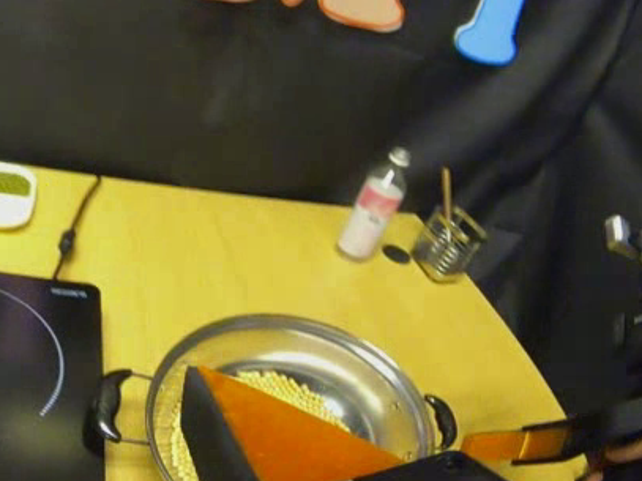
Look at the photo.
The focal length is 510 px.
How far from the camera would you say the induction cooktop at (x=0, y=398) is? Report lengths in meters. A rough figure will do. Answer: 0.29 m
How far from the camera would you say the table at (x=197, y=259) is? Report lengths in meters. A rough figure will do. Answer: 0.61 m
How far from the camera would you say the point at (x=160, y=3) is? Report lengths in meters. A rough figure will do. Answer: 0.55 m
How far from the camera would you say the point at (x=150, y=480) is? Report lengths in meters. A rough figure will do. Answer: 0.33 m
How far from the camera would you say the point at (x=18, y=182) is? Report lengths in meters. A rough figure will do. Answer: 0.57 m
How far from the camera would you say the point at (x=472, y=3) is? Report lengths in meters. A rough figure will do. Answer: 0.72 m
